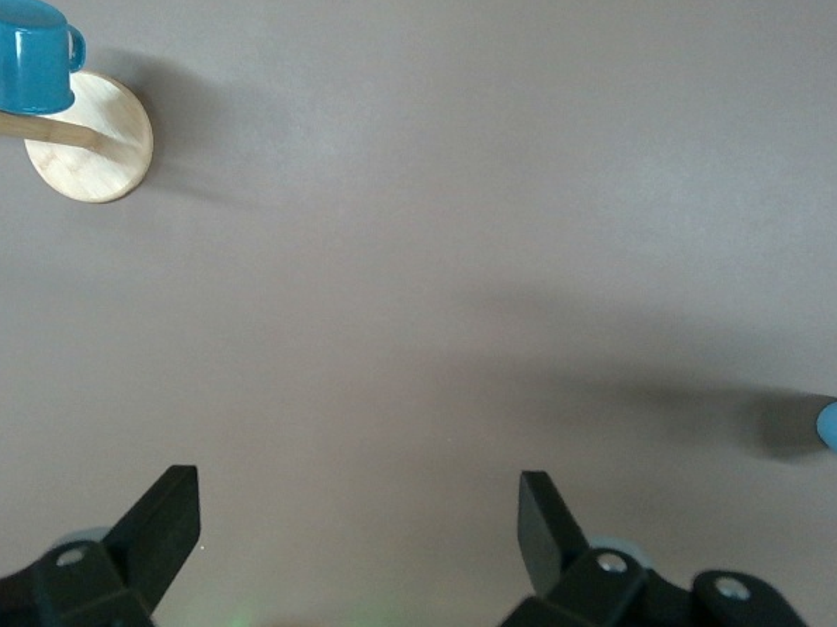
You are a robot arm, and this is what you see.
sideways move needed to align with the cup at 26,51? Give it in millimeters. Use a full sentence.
Taken left-right from the claw, the cup at 26,51 is located 270 mm to the left.
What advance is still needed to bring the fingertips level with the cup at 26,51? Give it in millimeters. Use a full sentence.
Counting only the direction the gripper points, the cup at 26,51 is ahead of the jaw tips by 267 mm.
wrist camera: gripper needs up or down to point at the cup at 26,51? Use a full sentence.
From the wrist cam's viewpoint, getting the tool on the cup at 26,51 means going up.
